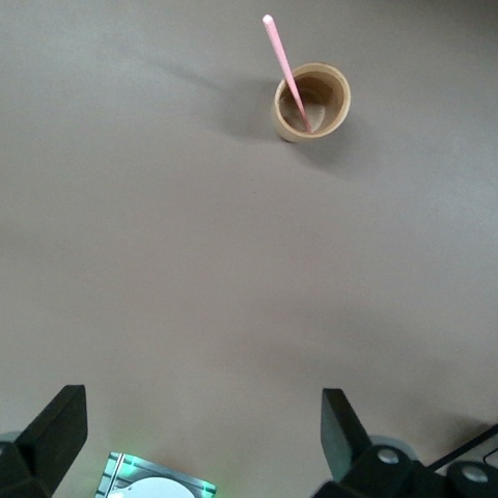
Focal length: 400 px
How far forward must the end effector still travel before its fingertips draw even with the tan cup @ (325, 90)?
0.360 m

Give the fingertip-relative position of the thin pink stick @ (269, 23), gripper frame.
0.044 m to the right, then 0.235 m up, then 0.212 m forward

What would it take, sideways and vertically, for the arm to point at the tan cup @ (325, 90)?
0.128 m to the right, then 0.218 m up

